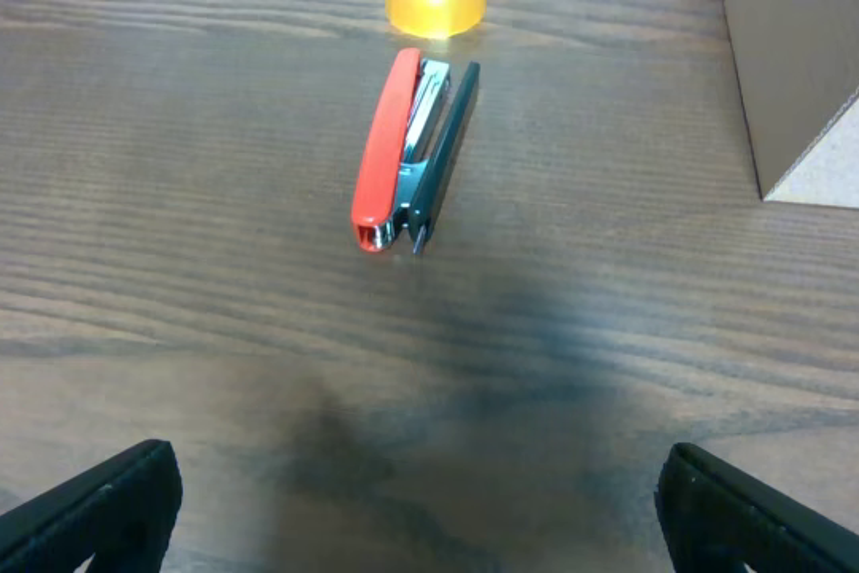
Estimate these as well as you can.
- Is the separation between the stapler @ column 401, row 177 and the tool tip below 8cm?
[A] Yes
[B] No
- [B] No
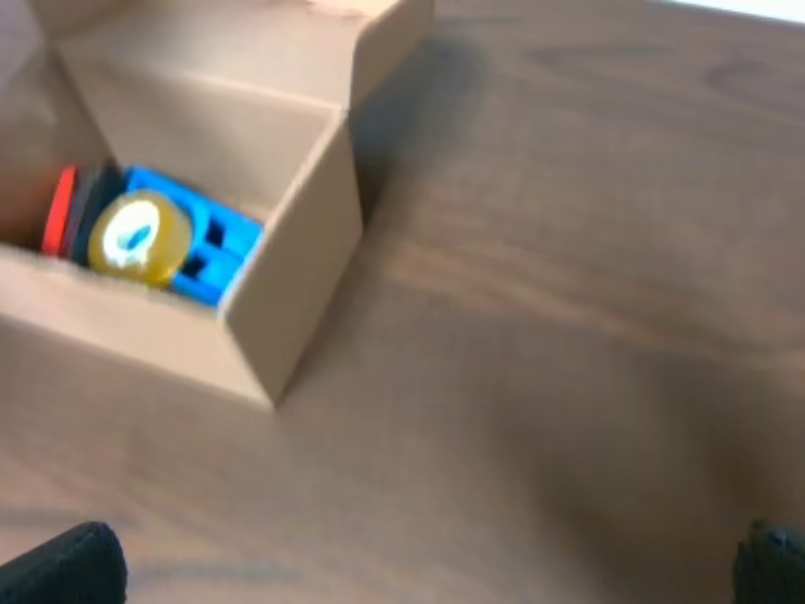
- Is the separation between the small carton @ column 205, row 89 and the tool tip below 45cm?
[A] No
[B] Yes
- [B] Yes
